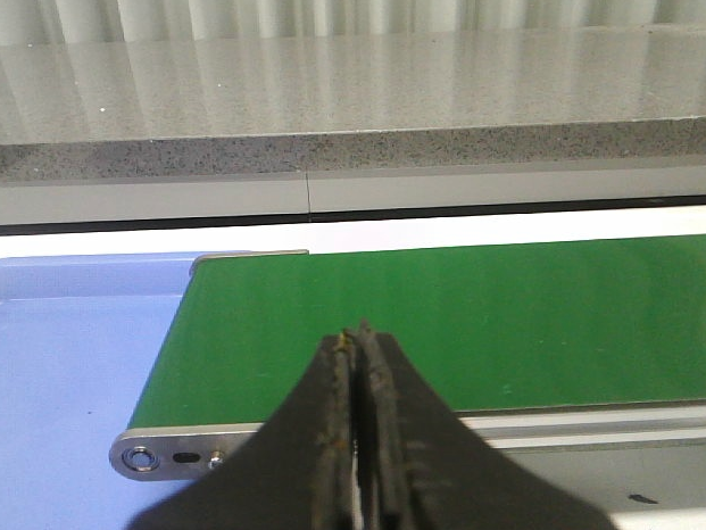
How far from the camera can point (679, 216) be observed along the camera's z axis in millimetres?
531

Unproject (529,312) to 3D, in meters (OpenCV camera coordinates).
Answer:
(0.098, 0.026, 0.312)

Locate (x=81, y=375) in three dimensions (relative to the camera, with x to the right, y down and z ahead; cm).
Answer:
(-18.2, 7.4, 38.1)

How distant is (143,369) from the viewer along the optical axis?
0.383 m

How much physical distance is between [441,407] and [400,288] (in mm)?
253

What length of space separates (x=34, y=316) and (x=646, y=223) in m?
0.532

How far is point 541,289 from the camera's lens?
0.331m

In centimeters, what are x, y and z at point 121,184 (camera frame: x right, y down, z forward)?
(-22.7, -7.9, 54.6)

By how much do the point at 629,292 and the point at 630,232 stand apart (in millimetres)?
213

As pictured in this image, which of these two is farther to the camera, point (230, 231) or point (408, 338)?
point (230, 231)

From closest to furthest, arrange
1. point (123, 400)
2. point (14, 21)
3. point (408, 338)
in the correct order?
1. point (408, 338)
2. point (123, 400)
3. point (14, 21)

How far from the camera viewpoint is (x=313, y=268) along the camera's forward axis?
0.361 meters

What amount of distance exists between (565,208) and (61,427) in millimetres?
487

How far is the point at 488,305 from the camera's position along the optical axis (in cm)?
31.9

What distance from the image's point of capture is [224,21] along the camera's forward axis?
1014mm

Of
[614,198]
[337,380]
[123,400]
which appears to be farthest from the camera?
[614,198]

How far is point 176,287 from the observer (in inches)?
17.97

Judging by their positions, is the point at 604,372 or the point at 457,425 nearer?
the point at 457,425

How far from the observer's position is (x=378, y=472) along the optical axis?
0.270ft

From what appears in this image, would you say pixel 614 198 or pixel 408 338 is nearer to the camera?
pixel 408 338

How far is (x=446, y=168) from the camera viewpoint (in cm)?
54.8

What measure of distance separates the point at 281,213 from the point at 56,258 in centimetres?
20.9

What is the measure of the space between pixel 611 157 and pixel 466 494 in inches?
21.90
